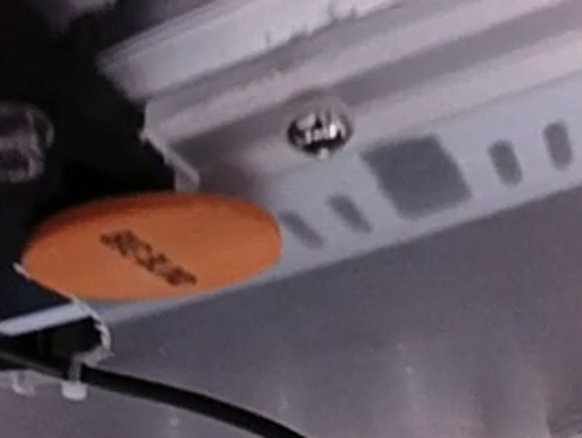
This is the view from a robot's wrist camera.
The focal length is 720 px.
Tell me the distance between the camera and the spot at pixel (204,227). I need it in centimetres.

That's 12.6 cm.

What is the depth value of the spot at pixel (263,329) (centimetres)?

About 19.5 cm from the camera.

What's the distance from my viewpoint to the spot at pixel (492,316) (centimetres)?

Close to 20.6 cm.

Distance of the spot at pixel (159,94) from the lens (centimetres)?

Estimated at 11.0 cm.

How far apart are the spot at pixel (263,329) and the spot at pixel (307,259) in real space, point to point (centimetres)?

Straight line: 4.3 cm.

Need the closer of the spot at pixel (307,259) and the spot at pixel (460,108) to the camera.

It looks like the spot at pixel (460,108) is nearer.

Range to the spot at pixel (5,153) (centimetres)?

10.9 cm from the camera.

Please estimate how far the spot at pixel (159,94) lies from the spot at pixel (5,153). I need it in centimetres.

Close to 2.7 cm.

